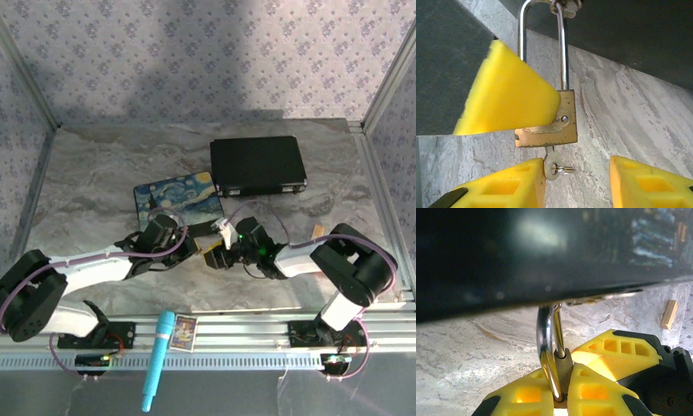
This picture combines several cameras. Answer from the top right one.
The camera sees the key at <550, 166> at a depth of 3.5 inches.
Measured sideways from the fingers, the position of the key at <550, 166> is 0.5 inches to the left.
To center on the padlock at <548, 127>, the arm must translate left.
